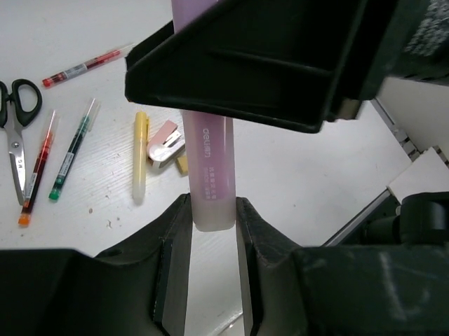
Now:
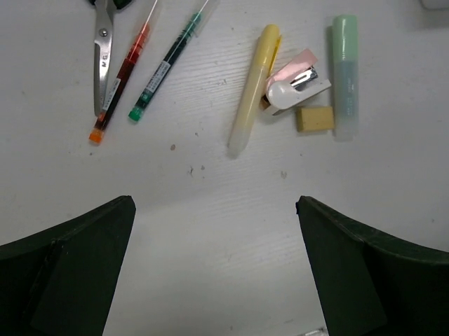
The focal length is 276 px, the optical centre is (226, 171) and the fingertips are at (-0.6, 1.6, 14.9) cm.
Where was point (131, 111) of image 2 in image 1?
[50, 193]
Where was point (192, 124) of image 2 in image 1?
[101, 190]
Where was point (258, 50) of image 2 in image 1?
[136, 129]
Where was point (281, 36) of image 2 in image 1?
[149, 116]
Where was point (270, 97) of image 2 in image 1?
[151, 156]
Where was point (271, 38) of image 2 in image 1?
[142, 119]
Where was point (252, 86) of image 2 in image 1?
[138, 153]
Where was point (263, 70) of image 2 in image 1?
[142, 140]
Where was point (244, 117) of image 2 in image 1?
[138, 174]
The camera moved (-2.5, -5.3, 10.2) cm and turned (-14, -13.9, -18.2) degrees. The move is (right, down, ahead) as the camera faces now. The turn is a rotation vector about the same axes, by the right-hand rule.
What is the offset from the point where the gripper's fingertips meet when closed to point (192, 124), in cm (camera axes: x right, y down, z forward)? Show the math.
In image 1: (101, 190)
Lens distortion: small
Corrected for the turn = (101, 190) rotated by (14, 13.9, 18.2) degrees = (183, 96)
Parallax in y = 96 − 124 = -28 px
Pixels from centre = 96 − 171 = -75 px
Depth = (focal length × move down − pixels from centre × move ahead) ÷ parallax = (276 × (-5.3) − (-75) × 10.2) ÷ (-28) = (-1462.8 − (-765)) ÷ (-28) = -697.8 ÷ (-28) = 24.9 cm
Right of the camera = (x − centre x) × depth ÷ focal length = (192 − 226) × 24.9 ÷ 276 = -3.1 cm
Down from the camera = (y − centre y) × depth ÷ focal length = (124 − 171) × 24.9 ÷ 276 = -4.2 cm
From the fingertips = (right, down, depth) − fingertips = (-3.1, -4.2, 24.9) − (-0.6, 1.6, 14.9) = (-2.5, -5.8, 10.0) cm
Would closing now pinch that exact spot? no
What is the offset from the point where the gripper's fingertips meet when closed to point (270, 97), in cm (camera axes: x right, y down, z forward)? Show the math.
In image 1: (151, 156)
Lens distortion: small
Corrected for the turn = (151, 156) rotated by (14, 13.9, 18.2) degrees = (236, 76)
Parallax in x = 236 − 270 = -34 px
Pixels from centre = 236 − 226 = 10 px
Depth = (focal length × move right − pixels from centre × move ahead) ÷ parallax = (276 × (-2.5) − 10 × 10.2) ÷ (-34) = (-690 − 102) ÷ (-34) = -792 ÷ (-34) = 23.3 cm
Right of the camera = (x − centre x) × depth ÷ focal length = (270 − 226) × 23.3 ÷ 276 = 3.7 cm
Down from the camera = (y − centre y) × depth ÷ focal length = (97 − 171) × 23.3 ÷ 276 = -6.2 cm
From the fingertips = (right, down, depth) − fingertips = (3.7, -6.2, 23.3) − (-0.6, 1.6, 14.9) = (4.3, -7.8, 8.4) cm
Would closing now pinch that exact spot? no
